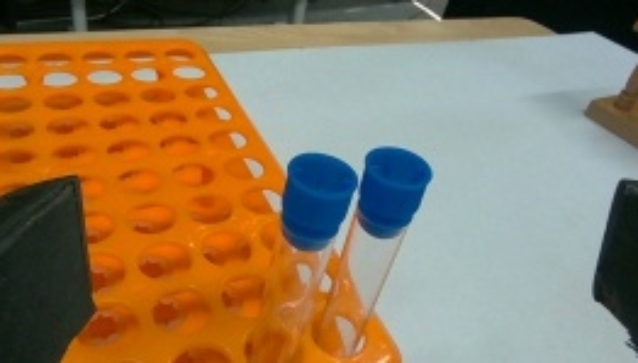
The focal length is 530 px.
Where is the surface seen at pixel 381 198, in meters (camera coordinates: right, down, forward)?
(0.015, 0.004, 0.129)

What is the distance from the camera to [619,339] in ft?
0.852

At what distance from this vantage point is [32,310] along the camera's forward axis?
0.227 ft

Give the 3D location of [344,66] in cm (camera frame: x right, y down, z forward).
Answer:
(2.1, -9.6, 44.7)

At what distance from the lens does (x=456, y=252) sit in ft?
0.944

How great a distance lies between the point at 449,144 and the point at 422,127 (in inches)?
0.96

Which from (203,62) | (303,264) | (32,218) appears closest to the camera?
(32,218)

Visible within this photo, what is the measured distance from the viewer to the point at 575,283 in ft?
0.938

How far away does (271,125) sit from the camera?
0.353m

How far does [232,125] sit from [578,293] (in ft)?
0.647

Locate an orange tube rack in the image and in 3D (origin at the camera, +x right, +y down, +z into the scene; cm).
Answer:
[115, 130], at (-9.7, -2.4, 24.6)

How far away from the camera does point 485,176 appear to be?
0.353 metres

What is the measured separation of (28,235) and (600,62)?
24.40 inches

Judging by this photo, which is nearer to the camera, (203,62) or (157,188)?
(157,188)

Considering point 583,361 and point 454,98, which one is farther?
point 454,98

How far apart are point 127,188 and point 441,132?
246mm

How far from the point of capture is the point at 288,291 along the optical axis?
0.458 ft

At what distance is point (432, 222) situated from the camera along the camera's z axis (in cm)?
30.4
